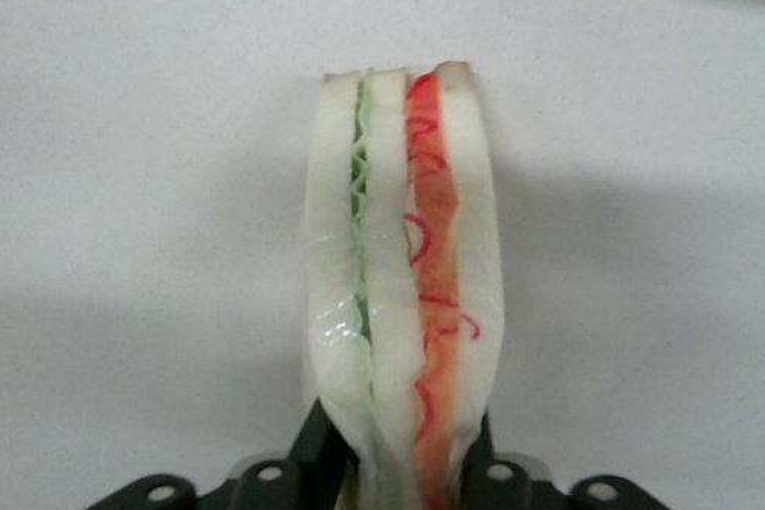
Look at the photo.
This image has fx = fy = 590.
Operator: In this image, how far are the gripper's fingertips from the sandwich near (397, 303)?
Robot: My estimate: 4.8 cm.
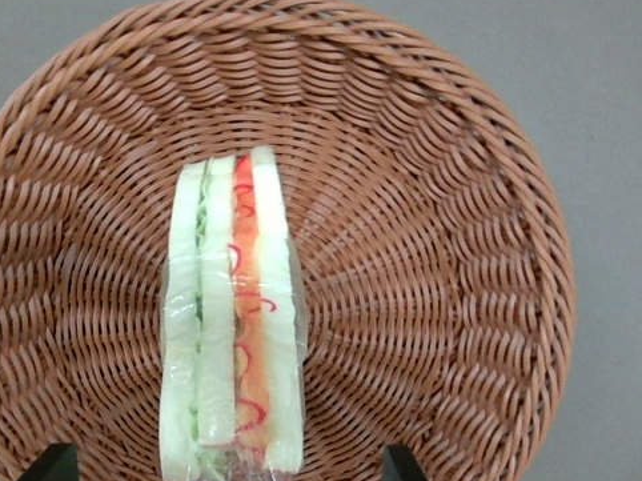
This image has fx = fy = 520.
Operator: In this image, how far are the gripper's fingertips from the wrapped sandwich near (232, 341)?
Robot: My estimate: 3.9 cm.
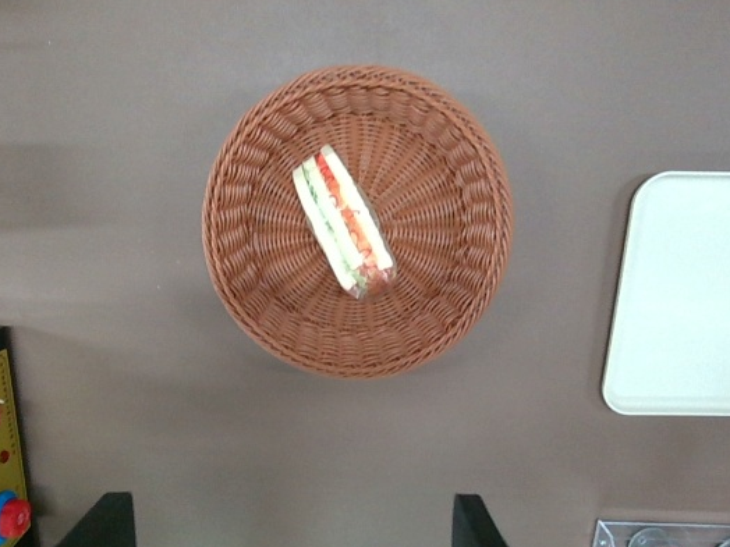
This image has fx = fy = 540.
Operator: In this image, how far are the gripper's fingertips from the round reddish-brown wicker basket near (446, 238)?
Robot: My estimate: 42.9 cm.
